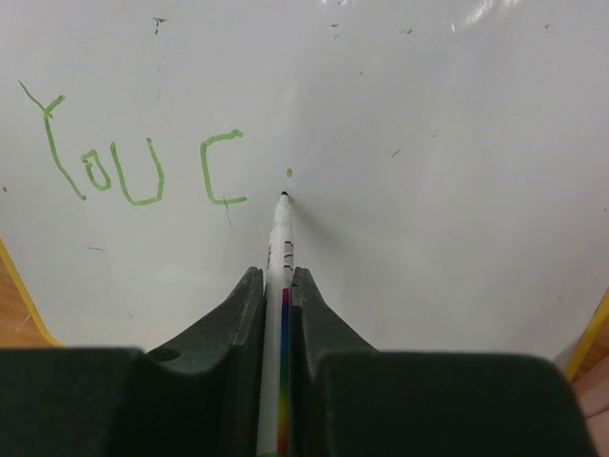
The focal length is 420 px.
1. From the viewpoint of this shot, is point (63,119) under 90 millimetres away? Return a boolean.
false
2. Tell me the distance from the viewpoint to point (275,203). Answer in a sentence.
The distance from the camera to point (275,203) comes out to 204 millimetres.
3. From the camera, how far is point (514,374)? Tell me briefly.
Point (514,374) has a depth from the camera of 34 millimetres.
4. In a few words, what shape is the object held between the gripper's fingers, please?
Long, thin and cylindrical
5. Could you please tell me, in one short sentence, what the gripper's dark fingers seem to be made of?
They seem to be made of black plastic or rubber.
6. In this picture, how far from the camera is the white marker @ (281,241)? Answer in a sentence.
In this image, the depth of the white marker @ (281,241) is roughly 164 millimetres.
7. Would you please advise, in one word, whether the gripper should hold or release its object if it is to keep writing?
Hold
